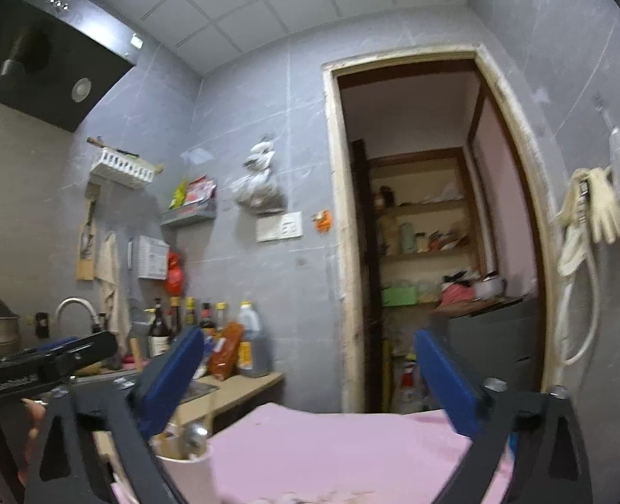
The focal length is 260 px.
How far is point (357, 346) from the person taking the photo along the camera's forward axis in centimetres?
79.0

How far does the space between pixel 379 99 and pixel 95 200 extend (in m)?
1.859

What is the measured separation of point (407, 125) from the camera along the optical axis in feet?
6.390

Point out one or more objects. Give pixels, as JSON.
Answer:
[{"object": "basket", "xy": [189, 476]}]

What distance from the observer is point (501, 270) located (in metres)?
1.449

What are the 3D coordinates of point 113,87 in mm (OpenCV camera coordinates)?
(-834, -702, 724)

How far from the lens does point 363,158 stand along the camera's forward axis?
1.761 meters

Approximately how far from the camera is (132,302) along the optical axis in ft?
2.754

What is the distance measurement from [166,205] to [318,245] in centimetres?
73.0

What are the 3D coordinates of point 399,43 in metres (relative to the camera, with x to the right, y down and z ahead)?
(0.398, -0.924, 0.849)

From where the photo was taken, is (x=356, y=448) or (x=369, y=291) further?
(x=369, y=291)

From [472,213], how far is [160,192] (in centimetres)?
203.8

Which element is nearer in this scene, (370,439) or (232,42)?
(370,439)

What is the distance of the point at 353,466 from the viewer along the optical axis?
11.35 inches

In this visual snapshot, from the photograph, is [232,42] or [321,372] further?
[232,42]

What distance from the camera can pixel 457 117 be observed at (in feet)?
5.650

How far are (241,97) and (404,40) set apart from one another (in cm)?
82.7

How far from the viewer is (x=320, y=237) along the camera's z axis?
33.97 inches
